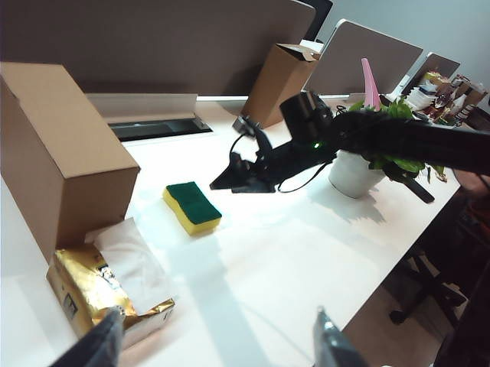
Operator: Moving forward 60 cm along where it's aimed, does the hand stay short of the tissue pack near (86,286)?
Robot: no
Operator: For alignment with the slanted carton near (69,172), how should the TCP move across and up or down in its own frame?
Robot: left 19.1 cm and down 9.3 cm
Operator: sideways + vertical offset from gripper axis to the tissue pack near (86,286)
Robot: left 18.8 cm and down 22.5 cm
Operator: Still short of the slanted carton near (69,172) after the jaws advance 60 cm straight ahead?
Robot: no
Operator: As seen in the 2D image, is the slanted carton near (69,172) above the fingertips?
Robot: yes
